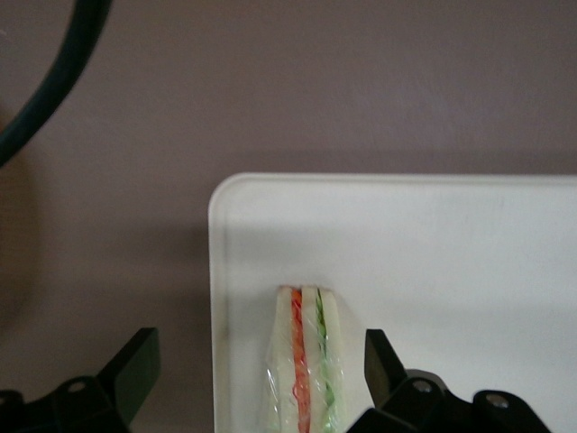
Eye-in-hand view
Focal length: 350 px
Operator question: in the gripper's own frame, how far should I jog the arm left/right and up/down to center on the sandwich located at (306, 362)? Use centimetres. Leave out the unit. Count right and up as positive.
2.4, -6.5

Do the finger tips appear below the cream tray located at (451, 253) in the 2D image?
yes

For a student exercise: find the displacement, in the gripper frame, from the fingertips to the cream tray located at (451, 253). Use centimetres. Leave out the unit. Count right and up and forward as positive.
14.1, 0.7, 11.8

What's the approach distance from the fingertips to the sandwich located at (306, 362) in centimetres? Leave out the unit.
8.1

